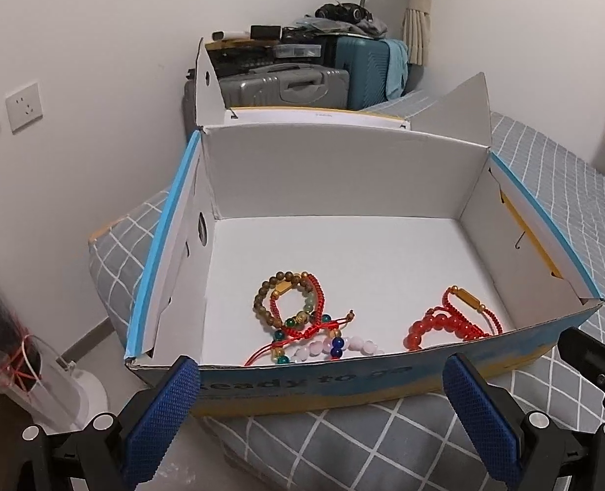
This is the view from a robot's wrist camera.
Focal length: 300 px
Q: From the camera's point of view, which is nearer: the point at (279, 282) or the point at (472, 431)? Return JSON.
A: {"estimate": "point at (472, 431)"}
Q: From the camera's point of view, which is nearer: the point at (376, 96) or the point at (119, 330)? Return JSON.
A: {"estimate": "point at (119, 330)"}
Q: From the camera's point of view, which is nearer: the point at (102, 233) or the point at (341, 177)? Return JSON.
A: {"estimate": "point at (341, 177)"}
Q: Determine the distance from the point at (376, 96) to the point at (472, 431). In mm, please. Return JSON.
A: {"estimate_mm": 1112}
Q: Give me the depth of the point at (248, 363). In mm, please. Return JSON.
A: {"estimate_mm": 230}
